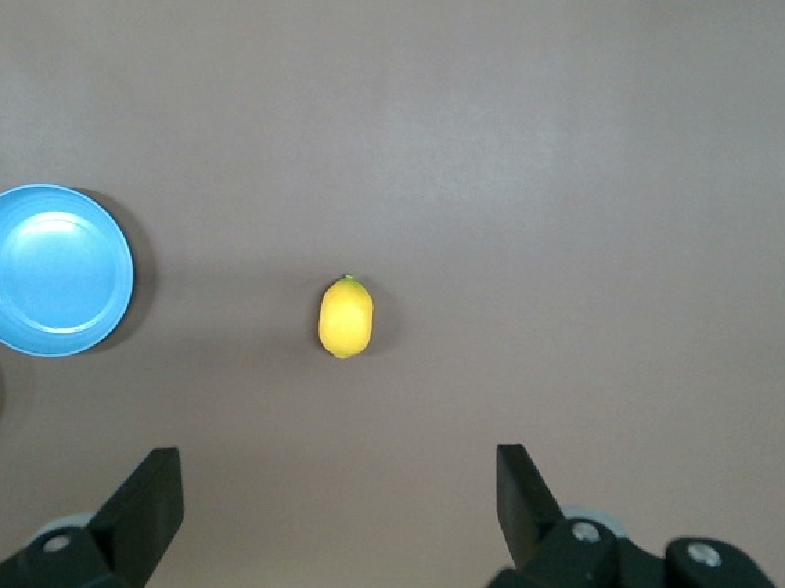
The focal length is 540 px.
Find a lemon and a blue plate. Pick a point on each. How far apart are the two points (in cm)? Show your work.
Lemon: pixel (346, 318), depth ≈ 56.6 cm
Blue plate: pixel (47, 269), depth ≈ 61.8 cm
Offset across the image ≈ 35.5 cm
Depth offset = 61.8 − 56.6 = 5.2 cm
Distance = √(offset across the image² + depth offset²) = √(35.5² + 5.2²) = 35.9 cm
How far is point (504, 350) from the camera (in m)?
0.63
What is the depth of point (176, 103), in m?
0.61
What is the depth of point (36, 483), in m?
0.65
